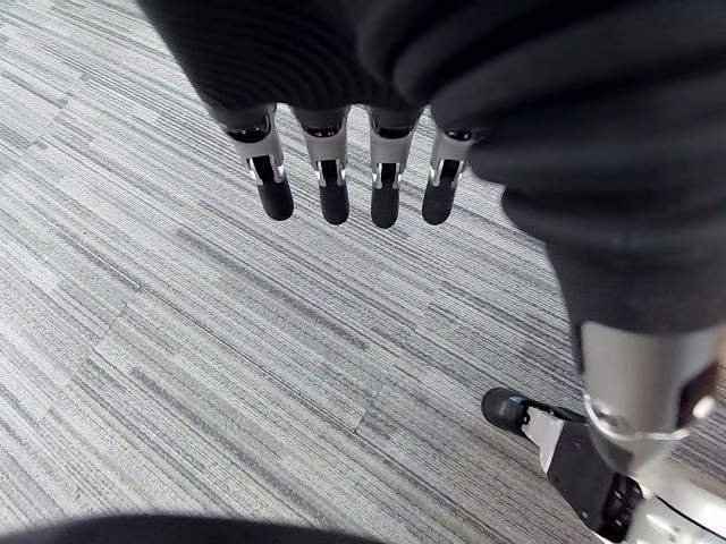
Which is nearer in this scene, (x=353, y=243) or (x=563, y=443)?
(x=563, y=443)

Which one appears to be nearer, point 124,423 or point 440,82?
point 440,82

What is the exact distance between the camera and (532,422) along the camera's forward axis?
446 mm

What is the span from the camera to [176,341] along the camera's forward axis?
593mm

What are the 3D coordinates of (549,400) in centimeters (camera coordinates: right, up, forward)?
(25.8, -17.4, 50.7)

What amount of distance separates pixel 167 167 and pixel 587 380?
0.824 metres

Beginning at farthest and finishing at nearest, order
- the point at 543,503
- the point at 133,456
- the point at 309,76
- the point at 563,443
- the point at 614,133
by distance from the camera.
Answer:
1. the point at 133,456
2. the point at 543,503
3. the point at 563,443
4. the point at 309,76
5. the point at 614,133

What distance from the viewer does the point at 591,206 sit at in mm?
44

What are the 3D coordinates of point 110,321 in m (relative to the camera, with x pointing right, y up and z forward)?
(-0.472, -0.071, 0.618)

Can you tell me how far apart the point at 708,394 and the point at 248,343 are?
0.579 m

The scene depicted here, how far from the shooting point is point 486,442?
1.637ft

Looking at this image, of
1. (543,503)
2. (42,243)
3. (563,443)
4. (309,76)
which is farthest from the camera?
(42,243)

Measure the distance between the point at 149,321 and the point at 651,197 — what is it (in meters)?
0.718

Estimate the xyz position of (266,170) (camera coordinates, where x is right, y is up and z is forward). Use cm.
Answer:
(-4.2, 4.3, 13.4)

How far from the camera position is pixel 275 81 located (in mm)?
65

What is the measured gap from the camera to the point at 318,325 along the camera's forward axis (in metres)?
0.575

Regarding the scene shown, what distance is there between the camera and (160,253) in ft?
2.130

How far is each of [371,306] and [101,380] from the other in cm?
47.8

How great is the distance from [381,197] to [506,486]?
0.489 meters

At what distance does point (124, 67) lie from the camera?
31.60 inches

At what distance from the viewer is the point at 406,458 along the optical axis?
1.655ft

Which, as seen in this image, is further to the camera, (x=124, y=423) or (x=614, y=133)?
(x=124, y=423)

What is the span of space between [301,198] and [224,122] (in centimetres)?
57.6
